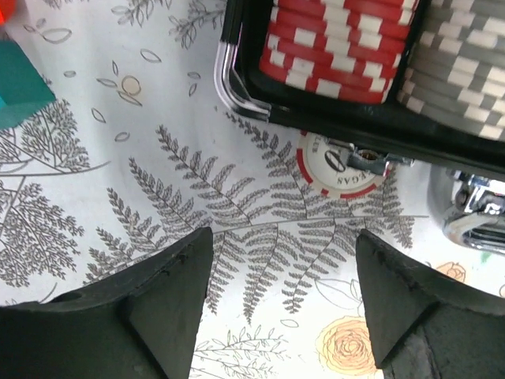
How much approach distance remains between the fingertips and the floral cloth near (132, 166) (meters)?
0.020
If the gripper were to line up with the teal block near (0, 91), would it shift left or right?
left
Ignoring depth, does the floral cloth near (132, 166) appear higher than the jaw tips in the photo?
yes
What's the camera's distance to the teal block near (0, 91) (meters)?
0.113
